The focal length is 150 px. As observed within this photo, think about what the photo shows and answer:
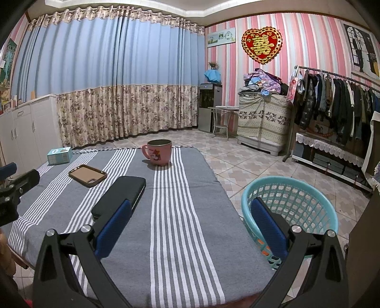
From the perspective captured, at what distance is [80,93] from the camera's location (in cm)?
165.0

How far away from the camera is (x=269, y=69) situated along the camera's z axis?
6.269 feet

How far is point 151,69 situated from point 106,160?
96.64 inches

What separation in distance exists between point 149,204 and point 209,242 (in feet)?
0.472

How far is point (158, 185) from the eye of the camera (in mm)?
350

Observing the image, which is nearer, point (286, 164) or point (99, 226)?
point (99, 226)

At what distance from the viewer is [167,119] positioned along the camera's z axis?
288.2 cm

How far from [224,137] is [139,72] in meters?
1.961

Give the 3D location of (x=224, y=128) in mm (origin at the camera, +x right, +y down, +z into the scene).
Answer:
(642, -521, 2770)

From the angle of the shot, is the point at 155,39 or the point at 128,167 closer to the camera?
the point at 128,167

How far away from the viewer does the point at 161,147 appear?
42.3 cm

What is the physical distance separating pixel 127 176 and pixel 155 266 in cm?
25.1

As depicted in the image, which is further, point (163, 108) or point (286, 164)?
point (163, 108)

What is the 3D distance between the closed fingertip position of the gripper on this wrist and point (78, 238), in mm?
100

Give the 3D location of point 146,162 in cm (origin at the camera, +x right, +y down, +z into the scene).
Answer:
(-14.6, 2.2, 47.2)

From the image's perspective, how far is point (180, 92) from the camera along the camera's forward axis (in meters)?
2.803

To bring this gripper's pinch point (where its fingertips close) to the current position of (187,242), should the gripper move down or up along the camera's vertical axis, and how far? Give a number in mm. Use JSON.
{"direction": "down", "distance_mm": 98}

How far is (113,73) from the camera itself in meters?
1.881

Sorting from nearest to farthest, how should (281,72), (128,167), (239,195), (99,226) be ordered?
(99,226) < (128,167) < (239,195) < (281,72)

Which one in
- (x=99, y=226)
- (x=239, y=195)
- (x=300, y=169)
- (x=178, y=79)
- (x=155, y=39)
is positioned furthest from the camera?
(x=178, y=79)

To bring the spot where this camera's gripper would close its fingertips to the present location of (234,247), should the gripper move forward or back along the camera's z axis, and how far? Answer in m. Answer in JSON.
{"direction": "forward", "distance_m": 0.056}

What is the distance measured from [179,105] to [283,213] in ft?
9.376

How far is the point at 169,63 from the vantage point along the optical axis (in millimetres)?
2439

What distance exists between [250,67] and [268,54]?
446mm

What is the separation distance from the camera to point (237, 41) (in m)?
2.146

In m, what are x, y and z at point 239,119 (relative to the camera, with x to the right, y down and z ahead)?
(0.773, -0.582, 2.200)

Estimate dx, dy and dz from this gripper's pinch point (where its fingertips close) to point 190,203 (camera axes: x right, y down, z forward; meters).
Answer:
(-0.002, 0.064, 0.164)
